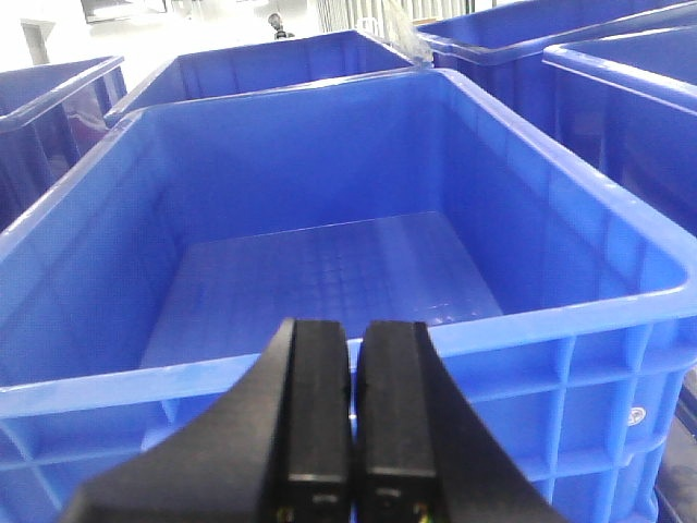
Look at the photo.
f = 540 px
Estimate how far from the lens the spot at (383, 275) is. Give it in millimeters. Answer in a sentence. The depth of the spot at (383, 275) is 508 millimeters.
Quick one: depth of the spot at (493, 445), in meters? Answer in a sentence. The distance between the lens and the spot at (493, 445) is 0.084 meters.
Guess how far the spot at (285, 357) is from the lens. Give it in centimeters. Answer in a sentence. The spot at (285, 357) lies at roughly 10.5 centimeters from the camera.
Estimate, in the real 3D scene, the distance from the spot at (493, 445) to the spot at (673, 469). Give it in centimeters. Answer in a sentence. From the spot at (493, 445) to the spot at (673, 469) it is 29.3 centimeters.
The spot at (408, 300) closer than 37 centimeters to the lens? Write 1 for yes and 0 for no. 0
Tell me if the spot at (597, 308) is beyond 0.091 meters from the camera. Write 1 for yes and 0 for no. 1
